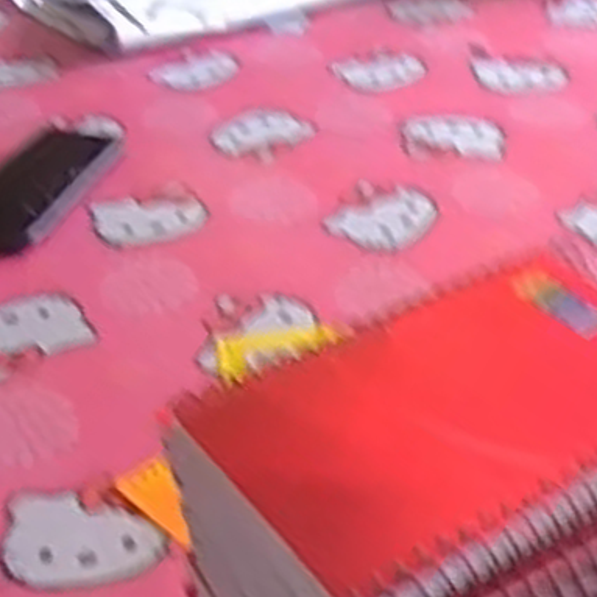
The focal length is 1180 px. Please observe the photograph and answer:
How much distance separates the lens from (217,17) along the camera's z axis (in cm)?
111.0

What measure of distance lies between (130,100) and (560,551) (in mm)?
794

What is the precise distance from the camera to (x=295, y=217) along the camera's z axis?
0.835 m

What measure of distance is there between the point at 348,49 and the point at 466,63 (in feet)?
0.376

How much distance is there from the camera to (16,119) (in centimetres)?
101.9

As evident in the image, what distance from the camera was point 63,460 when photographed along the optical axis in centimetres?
63.3

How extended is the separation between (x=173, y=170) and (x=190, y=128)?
0.078 metres

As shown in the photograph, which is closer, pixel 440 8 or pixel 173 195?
pixel 173 195

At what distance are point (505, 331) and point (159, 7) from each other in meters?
0.858

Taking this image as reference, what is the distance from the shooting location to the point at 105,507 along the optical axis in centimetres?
60.2

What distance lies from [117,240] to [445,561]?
0.581 meters

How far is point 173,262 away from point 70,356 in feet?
0.367

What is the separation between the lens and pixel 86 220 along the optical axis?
844 millimetres

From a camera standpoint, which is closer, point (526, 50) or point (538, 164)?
point (538, 164)

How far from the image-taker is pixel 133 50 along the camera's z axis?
1.077 metres

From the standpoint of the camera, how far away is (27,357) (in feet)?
2.376

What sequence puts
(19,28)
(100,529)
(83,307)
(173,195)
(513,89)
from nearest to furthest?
(100,529)
(83,307)
(173,195)
(513,89)
(19,28)

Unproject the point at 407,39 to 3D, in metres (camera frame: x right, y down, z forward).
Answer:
(0.103, -0.245, 1.099)

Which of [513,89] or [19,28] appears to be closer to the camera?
[513,89]

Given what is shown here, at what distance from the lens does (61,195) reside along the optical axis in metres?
0.862

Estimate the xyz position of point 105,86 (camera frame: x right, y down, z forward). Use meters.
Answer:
(-0.172, -0.189, 1.052)

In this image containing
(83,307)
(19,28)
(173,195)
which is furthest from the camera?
(19,28)

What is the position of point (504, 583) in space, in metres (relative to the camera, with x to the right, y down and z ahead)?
(0.051, 0.070, 0.292)
